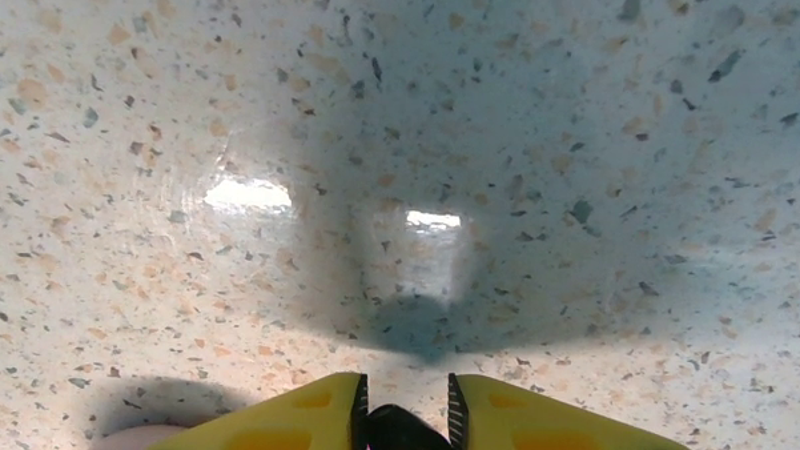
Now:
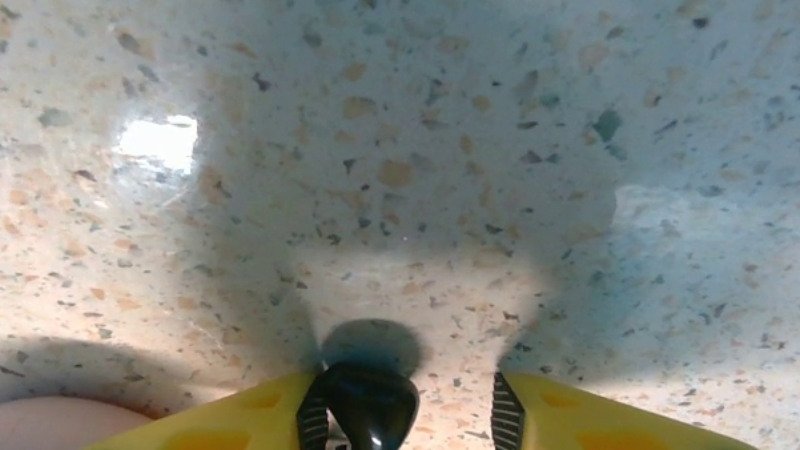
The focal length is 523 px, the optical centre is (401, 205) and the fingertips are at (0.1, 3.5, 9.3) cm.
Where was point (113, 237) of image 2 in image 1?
[213, 300]
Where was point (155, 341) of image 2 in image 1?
[240, 381]
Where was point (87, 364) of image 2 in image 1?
[187, 399]
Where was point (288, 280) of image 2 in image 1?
[342, 332]
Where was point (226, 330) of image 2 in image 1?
[295, 372]
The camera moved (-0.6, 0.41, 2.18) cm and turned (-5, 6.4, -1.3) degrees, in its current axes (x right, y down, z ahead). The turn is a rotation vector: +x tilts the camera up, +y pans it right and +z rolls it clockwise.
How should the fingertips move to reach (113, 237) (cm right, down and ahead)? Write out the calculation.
Match in image 1: (213, 300)
Lens distortion: small
Corrected for the turn = (213, 300) rotated by (5, -6.4, 1.3) degrees = (145, 252)
Shift in x = 145 − 113 = 32 px
Pixels from centre = 145 − 401 = -256 px
Depth = (focal length × move right − pixels from centre × move ahead) ÷ shift = (523 × (-0.6) − (-256) × 2.18) ÷ 32 = (-313.8 − (-558.08)) ÷ 32 = 244.28 ÷ 32 = 7.6 cm
Right of the camera = (x − centre x) × depth ÷ focal length = (113 − 401) × 7.6 ÷ 523 = -4.2 cm
Down from the camera = (y − centre y) × depth ÷ focal length = (237 − 205) × 7.6 ÷ 523 = 0.5 cm
From the fingertips = (right, down, depth) − fingertips = (-4.2, 0.5, 7.6) − (0.1, 3.5, 9.3) = (-4.3, -3.0, -1.7) cm
Between the fingers? no
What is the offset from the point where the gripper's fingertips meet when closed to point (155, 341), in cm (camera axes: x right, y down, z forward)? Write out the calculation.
Match in image 1: (240, 381)
Lens distortion: small
Corrected for the turn = (240, 381) rotated by (5, -6.4, 1.3) degrees = (175, 333)
Shift in x = 175 − 155 = 20 px
Pixels from centre = 175 − 401 = -226 px
Depth = (focal length × move right − pixels from centre × move ahead) ÷ shift = (523 × (-0.6) − (-226) × 2.18) ÷ 20 = (-313.8 − (-492.68)) ÷ 20 = 178.88 ÷ 20 = 8.9 cm
Right of the camera = (x − centre x) × depth ÷ focal length = (155 − 401) × 8.9 ÷ 523 = -4.2 cm
Down from the camera = (y − centre y) × depth ÷ focal length = (341 − 205) × 8.9 ÷ 523 = 2.3 cm
From the fingertips = (right, down, depth) − fingertips = (-4.2, 2.3, 8.9) − (0.1, 3.5, 9.3) = (-4.3, -1.2, -0.4) cm
Between the fingers? maybe
